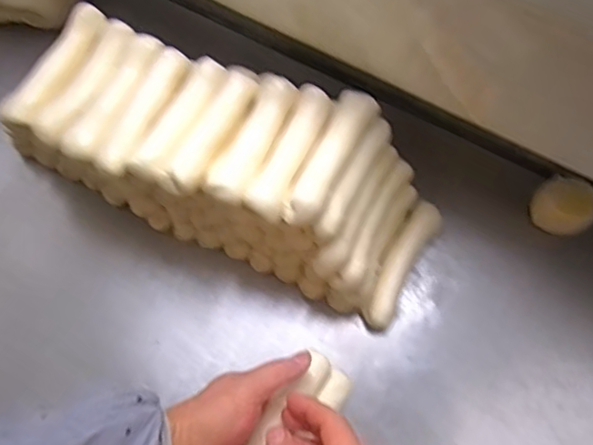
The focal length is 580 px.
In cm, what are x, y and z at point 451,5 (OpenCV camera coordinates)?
(14.7, -20.6, 56.2)

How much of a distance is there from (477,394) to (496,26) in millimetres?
350

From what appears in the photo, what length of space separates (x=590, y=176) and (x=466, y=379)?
220 mm

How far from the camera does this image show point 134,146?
1.561 feet

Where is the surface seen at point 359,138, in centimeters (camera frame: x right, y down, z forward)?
(5.3, -7.0, 49.0)

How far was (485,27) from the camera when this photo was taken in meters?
0.569

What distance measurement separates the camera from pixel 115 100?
1.630ft

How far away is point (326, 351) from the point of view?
21.71 inches

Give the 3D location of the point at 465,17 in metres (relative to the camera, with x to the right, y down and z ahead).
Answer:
(0.161, -0.196, 0.565)

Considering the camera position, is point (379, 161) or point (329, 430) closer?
point (329, 430)

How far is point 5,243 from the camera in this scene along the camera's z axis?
1.960 feet

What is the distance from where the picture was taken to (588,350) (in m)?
0.560

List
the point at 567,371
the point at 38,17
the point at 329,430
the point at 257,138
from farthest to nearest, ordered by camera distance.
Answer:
the point at 38,17 → the point at 567,371 → the point at 257,138 → the point at 329,430

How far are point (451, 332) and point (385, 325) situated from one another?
65 mm

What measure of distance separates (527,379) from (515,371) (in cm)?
1.3

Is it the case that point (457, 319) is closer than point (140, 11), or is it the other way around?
point (457, 319)

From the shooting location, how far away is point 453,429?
52.9 centimetres

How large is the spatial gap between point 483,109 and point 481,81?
2.8 cm

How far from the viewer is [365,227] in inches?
20.29

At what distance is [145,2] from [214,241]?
34.0cm

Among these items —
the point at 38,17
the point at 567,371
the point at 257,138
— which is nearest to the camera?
the point at 257,138

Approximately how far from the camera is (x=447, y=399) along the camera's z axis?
1.760 feet

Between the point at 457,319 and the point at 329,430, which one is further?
the point at 457,319
